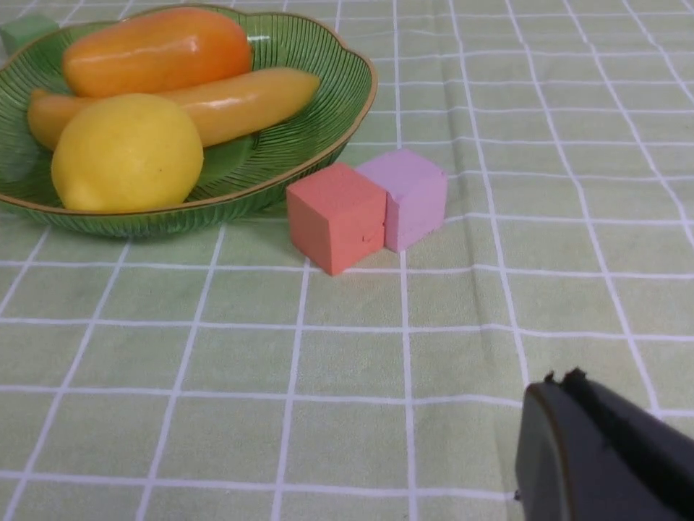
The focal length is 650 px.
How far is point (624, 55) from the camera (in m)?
0.48
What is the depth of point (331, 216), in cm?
29.8
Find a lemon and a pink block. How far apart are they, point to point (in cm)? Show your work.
Lemon: at (127, 160), depth: about 29.9 cm
Pink block: at (400, 171), depth: about 32.5 cm
Difference in the image plane: about 12.8 cm
Depth difference = 32.5 - 29.9 = 2.6 cm
Distance = sqrt(difference in the image plane^2 + depth difference^2) = sqrt(12.8^2 + 2.6^2) = 13.1 cm
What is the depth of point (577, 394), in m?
0.09
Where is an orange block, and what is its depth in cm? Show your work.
Pixel: (336, 201)
Opposite edges: (292, 242), (383, 188)
Size in the image = sqrt((383 - 292)^2 + (242 - 188)^2) = 106 px
True size: about 5.4 cm
Distance from the camera = focal length * true size / size in the image = 650 * 5.4 / 106 = 33.1 cm
